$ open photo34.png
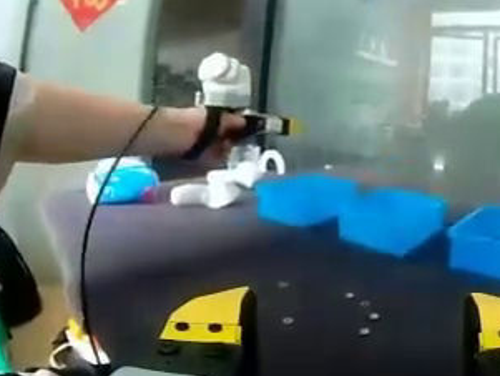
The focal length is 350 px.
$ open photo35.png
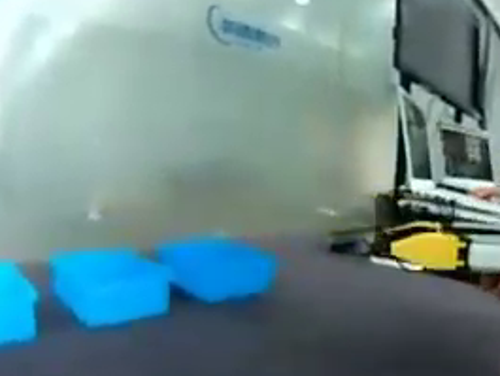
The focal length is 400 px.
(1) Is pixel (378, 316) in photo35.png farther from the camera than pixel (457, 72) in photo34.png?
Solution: no
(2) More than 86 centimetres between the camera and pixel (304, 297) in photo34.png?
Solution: no
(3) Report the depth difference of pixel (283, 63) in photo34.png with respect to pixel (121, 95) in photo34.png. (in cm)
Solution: -69.2 centimetres
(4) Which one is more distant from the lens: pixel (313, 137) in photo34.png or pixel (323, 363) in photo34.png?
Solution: pixel (313, 137) in photo34.png
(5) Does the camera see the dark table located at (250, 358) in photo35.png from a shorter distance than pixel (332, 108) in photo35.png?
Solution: yes
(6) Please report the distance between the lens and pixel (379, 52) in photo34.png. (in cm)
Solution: 77.0 centimetres
